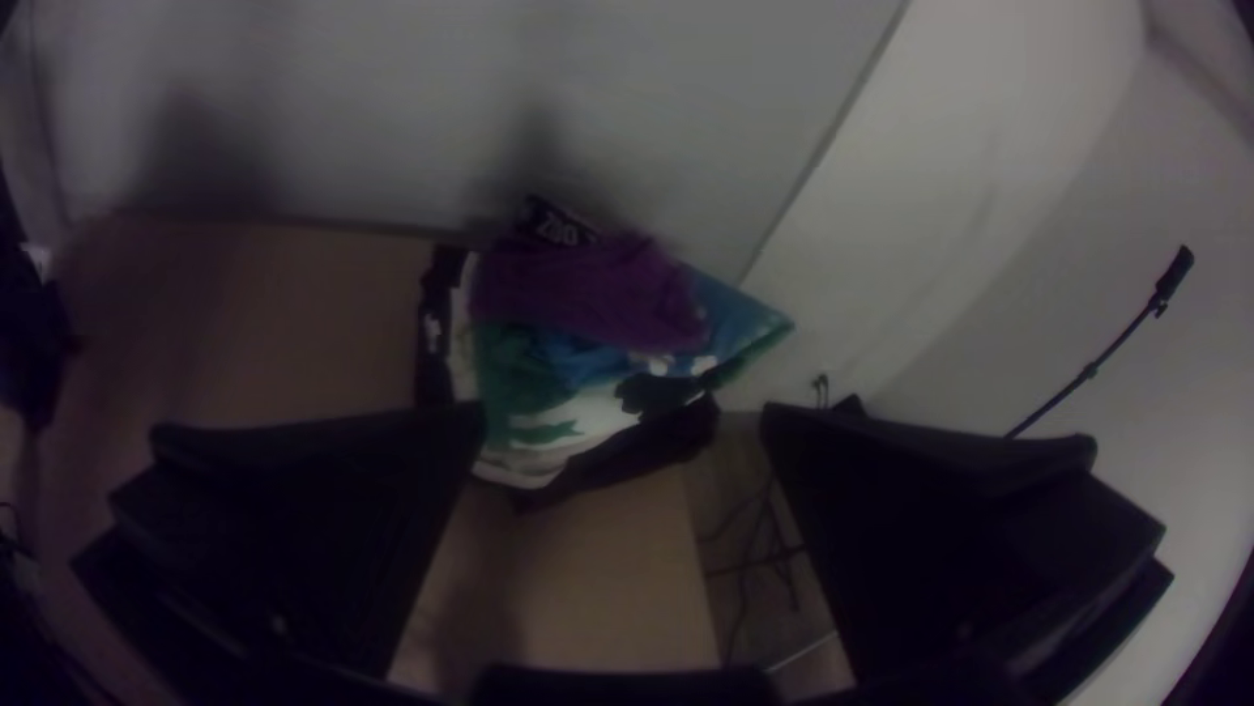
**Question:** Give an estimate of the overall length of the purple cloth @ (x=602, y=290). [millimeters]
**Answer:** Roughly 197 mm.

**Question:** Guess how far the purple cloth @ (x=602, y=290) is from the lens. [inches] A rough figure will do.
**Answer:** Somewhere near 15 in.

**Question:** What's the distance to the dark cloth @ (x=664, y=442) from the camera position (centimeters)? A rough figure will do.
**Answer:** I'd say 44 cm.

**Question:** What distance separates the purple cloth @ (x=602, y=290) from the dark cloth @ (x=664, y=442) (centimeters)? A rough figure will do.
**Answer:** approx 17 cm

